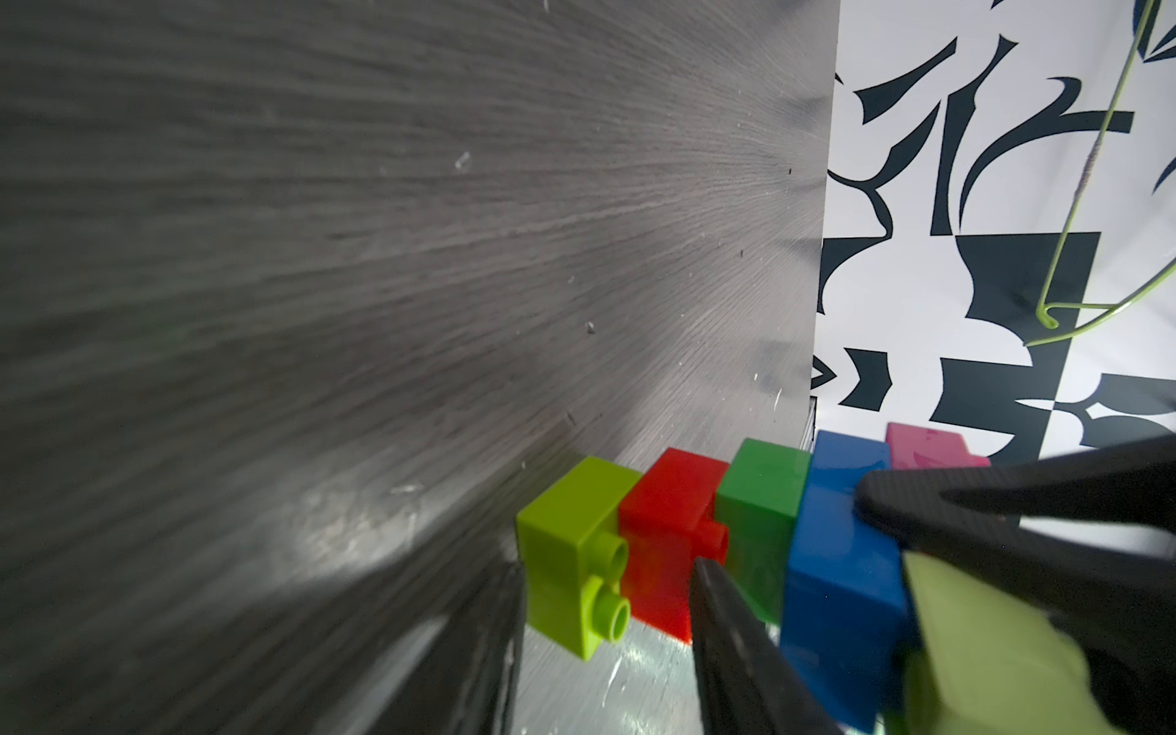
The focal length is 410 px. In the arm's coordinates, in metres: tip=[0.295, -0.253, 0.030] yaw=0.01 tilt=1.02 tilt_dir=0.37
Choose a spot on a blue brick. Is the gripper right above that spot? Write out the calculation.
Blue brick: pixel (847, 621)
Going straight down, the gripper lands at: (598, 585)
Error right in the picture ≈ 0.010 m
Error up in the picture ≈ 0.006 m (as if seen from straight overhead; perspective puts the point's pixel below the landing spot)
Picture right, in the arm's axes = (cos(yaw), sin(yaw)) = (cos(0.01), sin(0.01)) = (1.000, 0.010)
Picture up, in the arm's axes = (-sin(yaw), cos(yaw)) = (-0.010, 1.000)
Move = error right × picture right + error up × picture up = 0.010 × (1.000, 0.010) + 0.006 × (-0.010, 1.000) = (0.010, 0.006) m
Goal = tip + move = (0.295, -0.253) + (0.010, 0.006) = (0.305, -0.247) m
Length of the move = √(0.010² + 0.006²) = 0.012 m
Lined up (within 0.02 m)? 0.012 < 0.02, so yes
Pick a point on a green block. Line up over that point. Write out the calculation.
Green block: pixel (573, 549)
Going straight down, the gripper lands at: (598, 585)
Error right in the picture ≈ -0.009 m
Error up in the picture ≈ 0.013 m
Picture right, in the arm's axes = (cos(yaw), sin(yaw)) = (cos(0.01), sin(0.01)) = (1.000, 0.010)
Picture up, in the arm's axes = (-sin(yaw), cos(yaw)) = (-0.010, 1.000)
Move = error right × picture right + error up × picture up = -0.009 × (1.000, 0.010) + 0.013 × (-0.010, 1.000) = (-0.009, 0.013) m
Goal = tip + move = (0.295, -0.253) + (-0.009, 0.013) = (0.286, -0.240) m
Length of the move = √((-0.009)² + 0.013²) = 0.016 m
Lined up already (within 0.02 m)? 0.016 < 0.02, so yes
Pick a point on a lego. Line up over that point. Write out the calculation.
Lego: pixel (671, 531)
Going straight down, the gripper lands at: (598, 585)
Error right in the picture ≈ 0.007 m
Error up in the picture ≈ 0.014 m
Picture right, in the arm's axes = (cos(yaw), sin(yaw)) = (cos(0.01), sin(0.01)) = (1.000, 0.010)
Picture up, in the arm's axes = (-sin(yaw), cos(yaw)) = (-0.010, 1.000)
Move = error right × picture right + error up × picture up = 0.007 × (1.000, 0.010) + 0.014 × (-0.010, 1.000) = (0.007, 0.014) m
Goal = tip + move = (0.295, -0.253) + (0.007, 0.014) = (0.302, -0.239) m
Length of the move = √(0.007² + 0.014²) = 0.016 m
Lined up already (within 0.02 m)? 0.016 < 0.02, so yes
